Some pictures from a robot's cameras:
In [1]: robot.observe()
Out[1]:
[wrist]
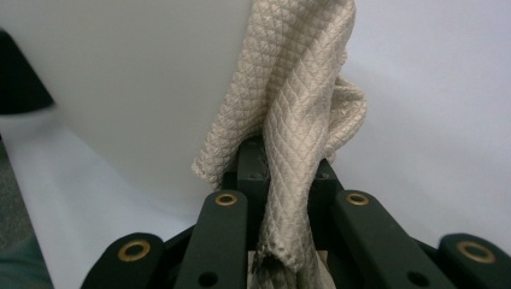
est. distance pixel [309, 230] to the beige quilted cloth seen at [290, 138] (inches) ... 1
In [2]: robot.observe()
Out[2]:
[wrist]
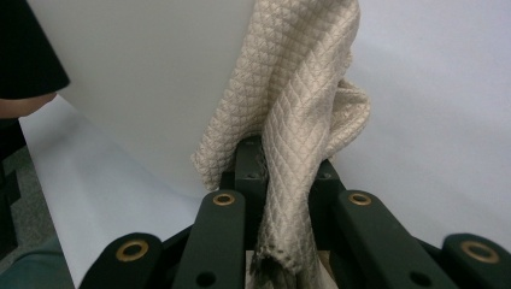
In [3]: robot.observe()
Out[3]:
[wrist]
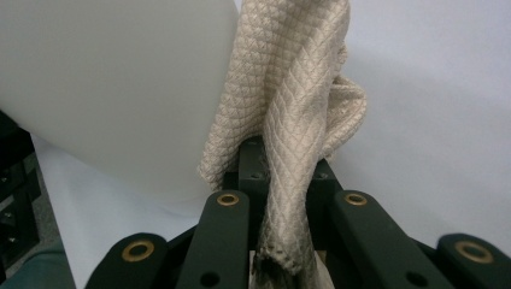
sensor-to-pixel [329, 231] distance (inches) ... 3
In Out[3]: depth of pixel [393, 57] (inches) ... 6
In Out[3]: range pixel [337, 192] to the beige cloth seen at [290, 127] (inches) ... 1
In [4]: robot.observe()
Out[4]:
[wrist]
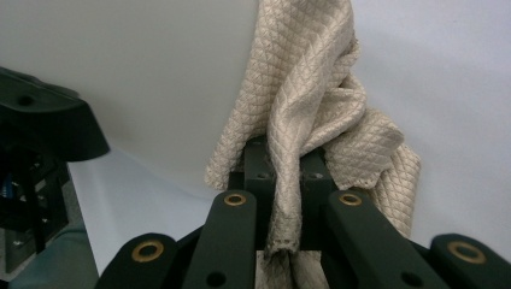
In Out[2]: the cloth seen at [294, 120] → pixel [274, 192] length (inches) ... 1
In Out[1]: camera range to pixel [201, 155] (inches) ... 4
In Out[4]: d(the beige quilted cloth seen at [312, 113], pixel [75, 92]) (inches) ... 4
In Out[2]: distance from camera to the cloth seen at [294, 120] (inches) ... 3
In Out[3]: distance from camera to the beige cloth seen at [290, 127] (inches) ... 3
